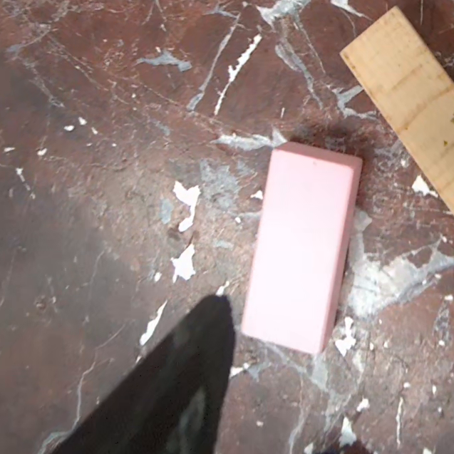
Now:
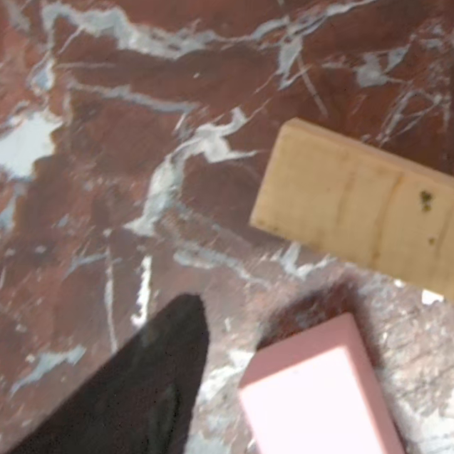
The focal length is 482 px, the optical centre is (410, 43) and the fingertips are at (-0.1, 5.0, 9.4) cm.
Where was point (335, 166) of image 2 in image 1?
[412, 53]
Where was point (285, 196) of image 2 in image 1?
[371, 50]
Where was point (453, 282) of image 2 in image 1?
[443, 179]
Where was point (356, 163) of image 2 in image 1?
[426, 61]
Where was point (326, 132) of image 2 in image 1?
[415, 32]
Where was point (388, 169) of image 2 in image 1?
[444, 79]
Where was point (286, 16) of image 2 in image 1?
out of view
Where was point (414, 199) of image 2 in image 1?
[450, 108]
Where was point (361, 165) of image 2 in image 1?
[429, 64]
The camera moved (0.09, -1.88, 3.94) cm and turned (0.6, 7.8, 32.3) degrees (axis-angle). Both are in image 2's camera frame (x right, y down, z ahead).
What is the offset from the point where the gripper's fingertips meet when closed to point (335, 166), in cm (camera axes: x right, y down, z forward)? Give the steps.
Match in image 1: (412, 53)
Lens distortion: small, but non-square pixels can throw off triangulation
Depth by eye ≈ 12.0 cm
Right of the camera ≈ -1.9 cm
Down from the camera ≈ 2.9 cm
Offset = (right, down, depth) − fingertips = (-1.9, 2.9, 12.0) − (-0.1, 5.0, 9.4) = (-1.8, -2.1, 2.6) cm
Would closing now pinch that exact spot? no
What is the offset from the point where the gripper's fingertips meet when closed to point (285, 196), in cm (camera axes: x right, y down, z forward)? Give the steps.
Match in image 1: (371, 50)
Lens distortion: small, but non-square pixels can throw off triangulation
Depth by eye ≈ 12.0 cm
Right of the camera ≈ -3.1 cm
Down from the camera ≈ 3.6 cm
Offset = (right, down, depth) − fingertips = (-3.1, 3.6, 12.0) − (-0.1, 5.0, 9.4) = (-3.0, -1.4, 2.6) cm
Would closing now pinch that exact spot? no
